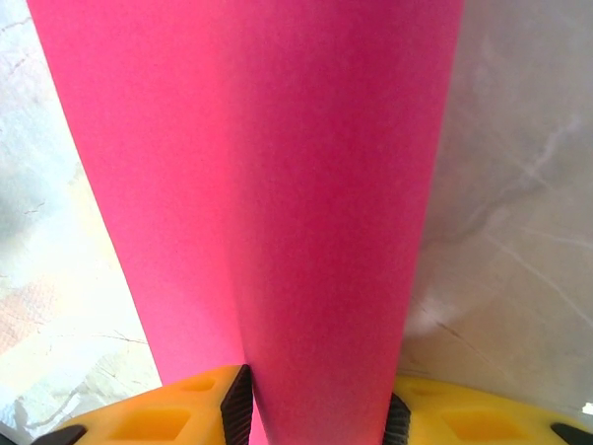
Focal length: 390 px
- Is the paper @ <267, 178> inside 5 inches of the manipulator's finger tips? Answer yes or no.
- Yes.
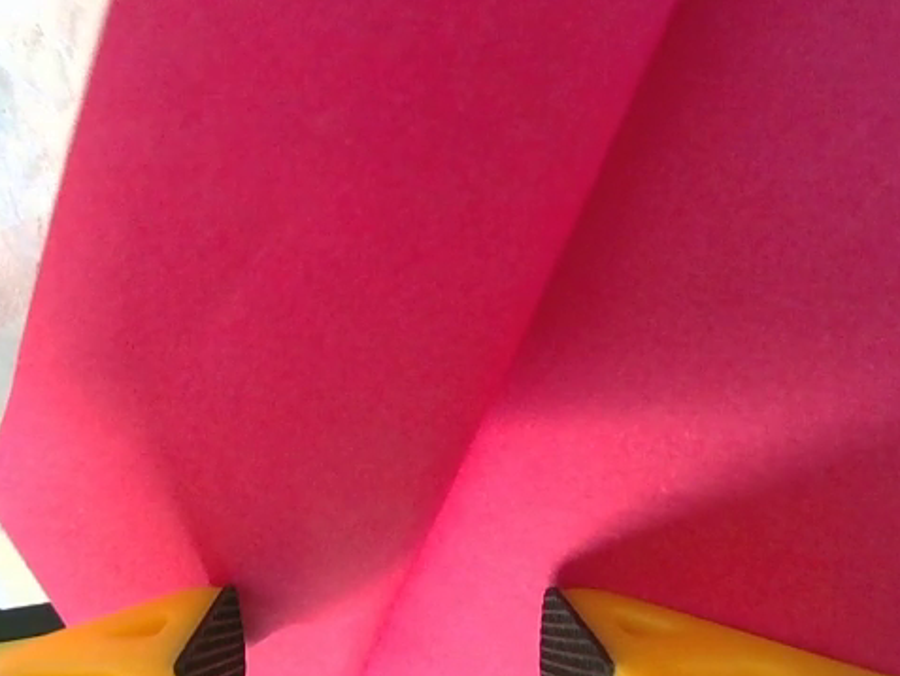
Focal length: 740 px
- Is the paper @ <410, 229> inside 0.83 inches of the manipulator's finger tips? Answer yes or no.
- No.
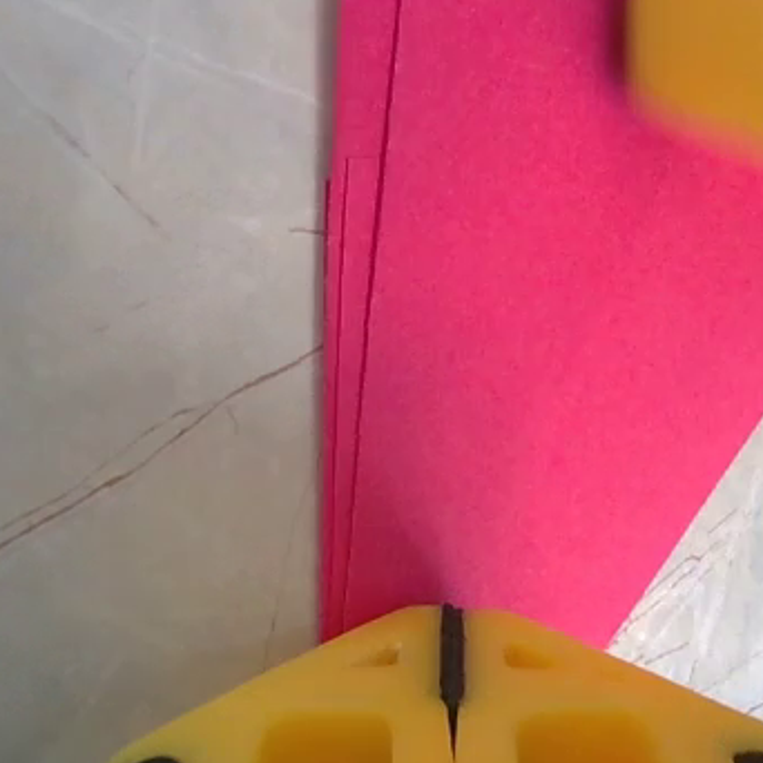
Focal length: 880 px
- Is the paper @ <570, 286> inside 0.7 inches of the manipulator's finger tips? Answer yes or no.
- No.
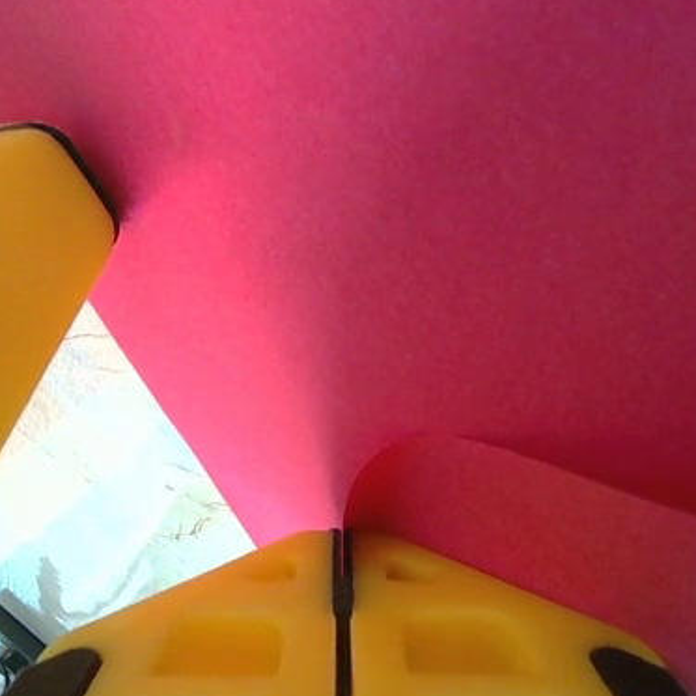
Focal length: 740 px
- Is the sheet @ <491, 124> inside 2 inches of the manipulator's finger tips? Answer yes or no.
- No.
